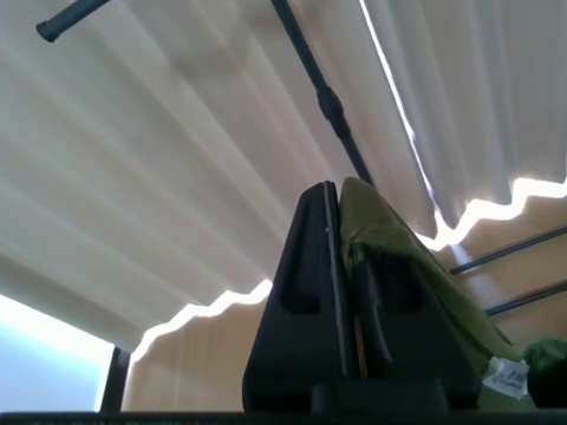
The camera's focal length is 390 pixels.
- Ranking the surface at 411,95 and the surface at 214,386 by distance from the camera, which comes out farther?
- the surface at 214,386
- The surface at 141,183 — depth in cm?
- 111.3 centimeters
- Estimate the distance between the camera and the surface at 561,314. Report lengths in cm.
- 103.6 centimeters
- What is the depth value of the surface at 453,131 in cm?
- 106.5 centimeters
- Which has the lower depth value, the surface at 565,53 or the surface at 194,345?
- the surface at 565,53
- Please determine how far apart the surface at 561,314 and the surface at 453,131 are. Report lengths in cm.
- 59.5 centimeters
